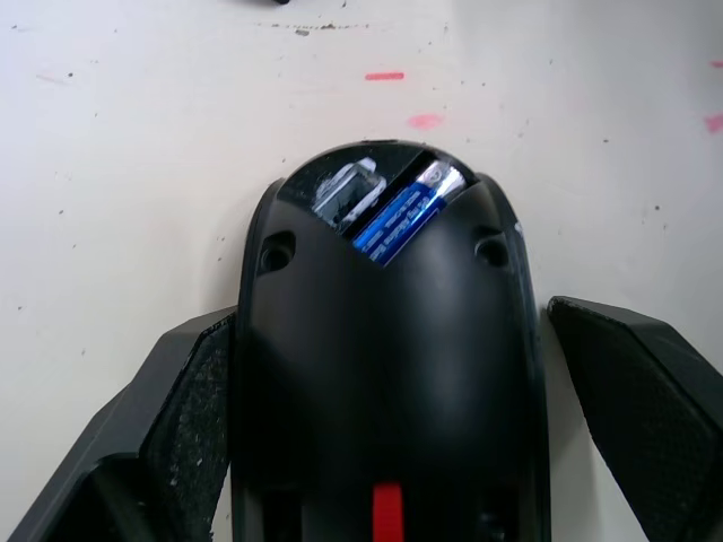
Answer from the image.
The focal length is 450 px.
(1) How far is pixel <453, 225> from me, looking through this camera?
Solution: About 9.0 centimeters.
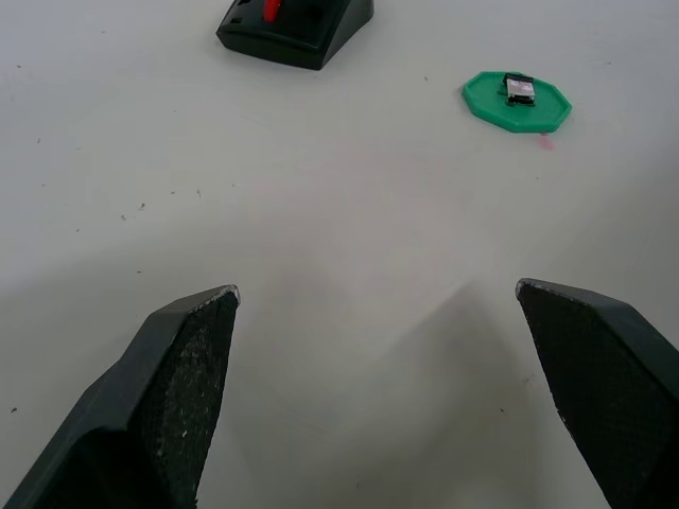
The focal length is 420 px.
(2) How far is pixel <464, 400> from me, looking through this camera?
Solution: About 10.0 centimeters.
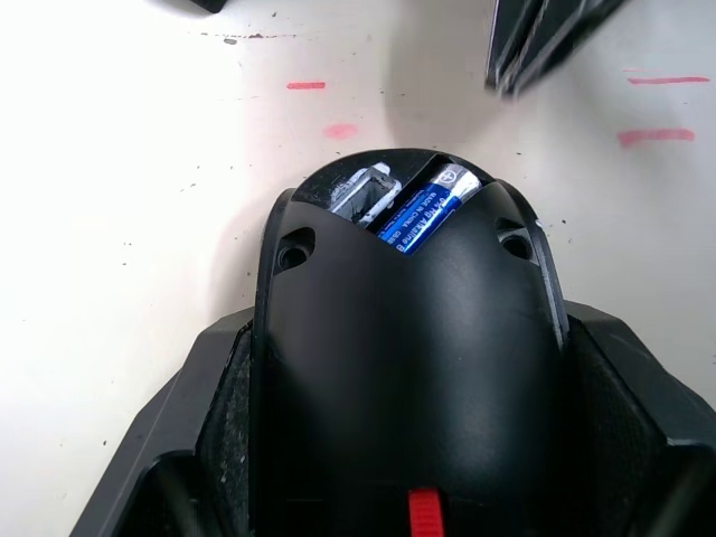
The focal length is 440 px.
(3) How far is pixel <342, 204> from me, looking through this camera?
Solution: About 9.1 centimeters.
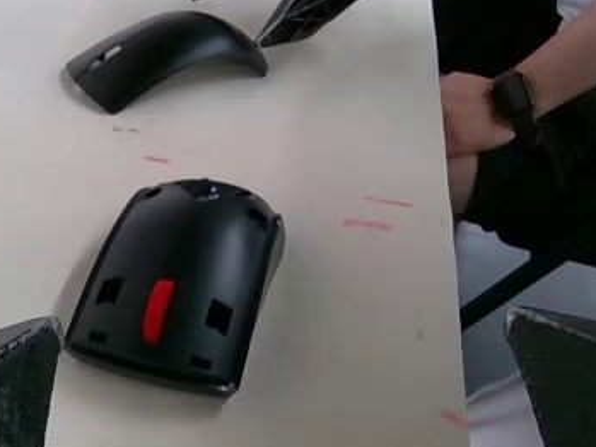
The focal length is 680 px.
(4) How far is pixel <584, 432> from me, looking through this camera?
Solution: About 8.6 centimeters.
